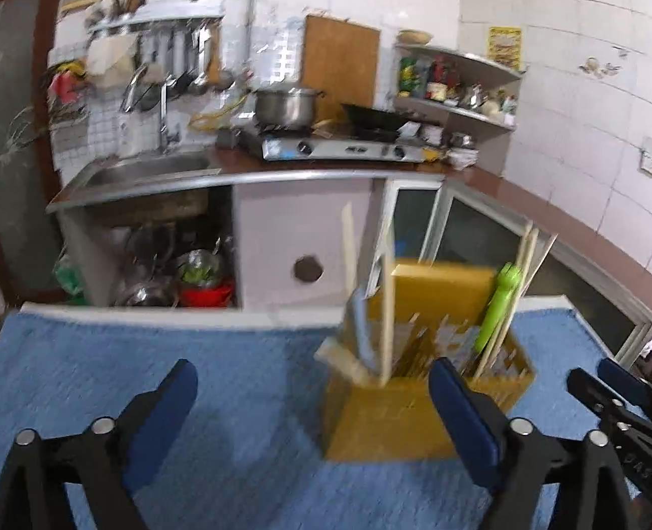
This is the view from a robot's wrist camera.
[request] What's the range from the camera to pixel (566, 358)? Roughly is fine.
[reply] 15 inches
[request] Q: distance between pixel (507, 307) and the blue towel located at (160, 361)? Roughly is fine.
[reply] 14 inches
[request] What's the z-distance of the yellow holder located at (411, 410) from the camera? Roughly is fine.
[reply] 8 inches
[request] Quick one: how much further out is pixel (376, 120) than the blue towel located at (160, 361)? Roughly is fine.
[reply] 36 inches
[request] How far away does the green utensil located at (501, 305) sit from the point where this was shot? Roughly is fine.
[reply] 9 inches
[request] How far is it from the yellow holder located at (411, 410) over to pixel (431, 433)? Roughly is fine.
[reply] 2 inches
[request] i need the depth for pixel (227, 51)
Roughly is fine.
[reply] 44 inches
[request] Give me the range from the camera to pixel (415, 57). Roughly is fine.
[reply] 57 inches
